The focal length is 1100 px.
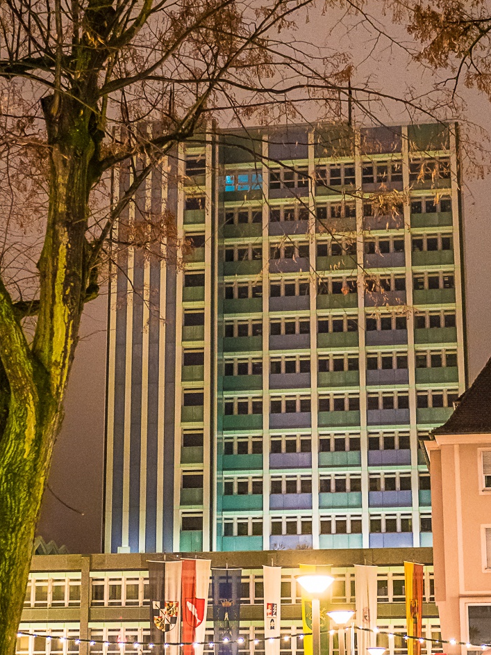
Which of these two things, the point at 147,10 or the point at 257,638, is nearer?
the point at 147,10

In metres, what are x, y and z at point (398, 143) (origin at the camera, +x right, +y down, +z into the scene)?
(1.36, -1.64, 9.92)

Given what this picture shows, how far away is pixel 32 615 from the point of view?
67.9 m

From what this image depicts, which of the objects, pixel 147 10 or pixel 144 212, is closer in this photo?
pixel 147 10

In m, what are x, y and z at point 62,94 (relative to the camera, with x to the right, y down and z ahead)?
(-1.49, -1.90, 9.10)

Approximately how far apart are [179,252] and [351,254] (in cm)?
301

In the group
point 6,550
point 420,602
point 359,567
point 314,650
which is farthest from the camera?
point 359,567

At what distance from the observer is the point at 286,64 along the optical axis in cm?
999

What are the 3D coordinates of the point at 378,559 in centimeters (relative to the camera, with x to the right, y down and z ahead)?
(813, 1412, 6683)

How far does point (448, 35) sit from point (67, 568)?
63130 mm

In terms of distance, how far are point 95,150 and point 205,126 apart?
4.63ft

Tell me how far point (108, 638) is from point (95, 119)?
61115 millimetres

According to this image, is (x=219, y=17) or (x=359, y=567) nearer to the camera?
(x=219, y=17)

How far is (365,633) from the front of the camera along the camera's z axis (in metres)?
50.9

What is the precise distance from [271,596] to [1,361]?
4822 cm

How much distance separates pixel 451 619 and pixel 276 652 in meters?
16.4

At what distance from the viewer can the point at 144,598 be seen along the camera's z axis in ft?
222

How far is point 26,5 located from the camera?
371 inches

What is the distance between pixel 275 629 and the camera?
172 ft

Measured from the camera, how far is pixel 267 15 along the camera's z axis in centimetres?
975

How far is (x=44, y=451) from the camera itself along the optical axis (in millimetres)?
8801

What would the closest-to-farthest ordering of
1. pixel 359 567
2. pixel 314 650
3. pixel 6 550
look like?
pixel 6 550
pixel 314 650
pixel 359 567

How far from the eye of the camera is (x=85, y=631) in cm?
6711
